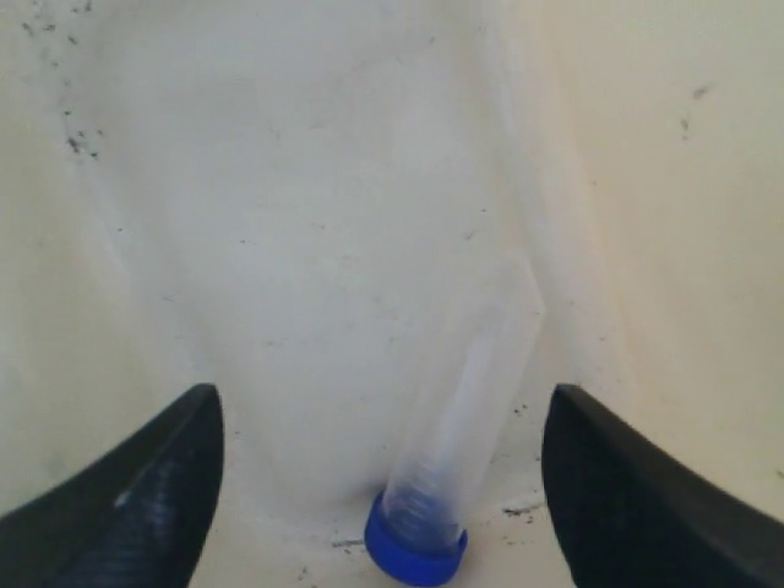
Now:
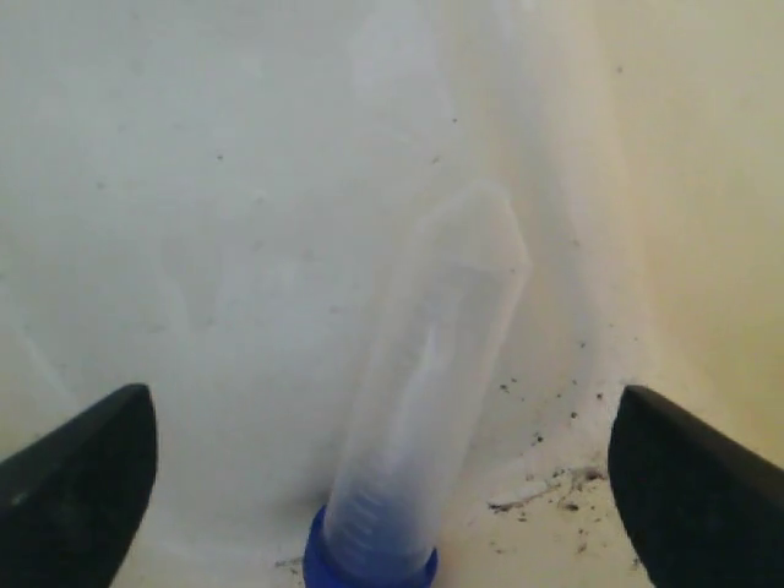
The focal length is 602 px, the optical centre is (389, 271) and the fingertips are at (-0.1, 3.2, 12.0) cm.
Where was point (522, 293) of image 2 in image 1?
[538, 333]
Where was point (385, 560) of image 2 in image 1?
[432, 529]
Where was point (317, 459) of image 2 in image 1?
[374, 458]
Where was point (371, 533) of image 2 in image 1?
[423, 505]
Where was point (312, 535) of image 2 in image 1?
[373, 515]
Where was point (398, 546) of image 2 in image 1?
[443, 517]
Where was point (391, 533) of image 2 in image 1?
[438, 506]
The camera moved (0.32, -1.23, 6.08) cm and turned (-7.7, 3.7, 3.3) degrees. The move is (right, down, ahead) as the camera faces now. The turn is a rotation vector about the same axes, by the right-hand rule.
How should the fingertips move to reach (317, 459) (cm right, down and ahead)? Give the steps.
In image 1: (374, 458)
Lens distortion: small
Corrected for the turn = (374, 458) rotated by (7.7, -3.7, -3.3) degrees = (344, 374)
Parallax in y = 374 - 459 = -85 px
Pixels from centre = 374 - 271 = 103 px
Depth = (focal length * move down - pixels from centre * move ahead) / parallax = (602 * (-1.23) - 103 * 6.08) / (-85) = (-740.46 - 626.24) / (-85) = -1366.7 / (-85) = 16.1 cm
Right of the camera = (x - centre x) * depth / focal length = (317 - 389) * 16.1 / 602 = -1.9 cm
Down from the camera = (y - centre y) * depth / focal length = (459 - 271) * 16.1 / 602 = 5.0 cm
Offset = (right, down, depth) - fingertips = (-1.9, 5.0, 16.1) - (-0.1, 3.2, 12.0) = (-1.8, 1.8, 4.1) cm
Between the fingers? no
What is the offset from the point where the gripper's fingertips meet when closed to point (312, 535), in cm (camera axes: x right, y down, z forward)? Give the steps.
In image 1: (373, 515)
Lens distortion: small
Corrected for the turn = (373, 515) rotated by (7.7, -3.7, -3.3) degrees = (347, 427)
Parallax in y = 427 - 535 = -108 px
Pixels from centre = 427 - 271 = 156 px
Depth = (focal length * move down - pixels from centre * move ahead) / parallax = (602 * (-1.23) - 156 * 6.08) / (-108) = (-740.46 - 948.48) / (-108) = -1688.94 / (-108) = 15.6 cm
Right of the camera = (x - centre x) * depth / focal length = (312 - 389) * 15.6 / 602 = -2.0 cm
Down from the camera = (y - centre y) * depth / focal length = (535 - 271) * 15.6 / 602 = 6.8 cm
Offset = (right, down, depth) - fingertips = (-2.0, 6.8, 15.6) - (-0.1, 3.2, 12.0) = (-1.9, 3.6, 3.6) cm
Between the fingers? no
